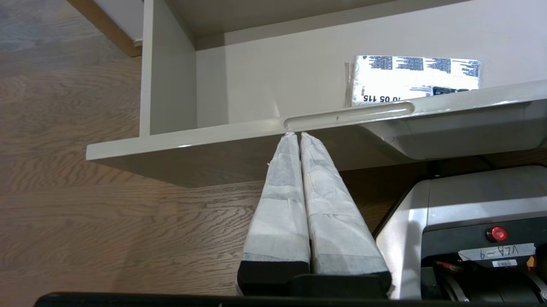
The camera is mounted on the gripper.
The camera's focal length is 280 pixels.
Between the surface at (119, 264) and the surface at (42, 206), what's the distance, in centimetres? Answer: around 38.8 centimetres
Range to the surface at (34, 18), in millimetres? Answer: around 1218 millimetres
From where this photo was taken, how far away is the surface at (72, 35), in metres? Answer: around 1.155 metres
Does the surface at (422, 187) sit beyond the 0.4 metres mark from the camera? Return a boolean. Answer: true
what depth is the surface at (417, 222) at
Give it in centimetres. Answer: around 55.1 centimetres
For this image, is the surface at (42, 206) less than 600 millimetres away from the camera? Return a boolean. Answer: false
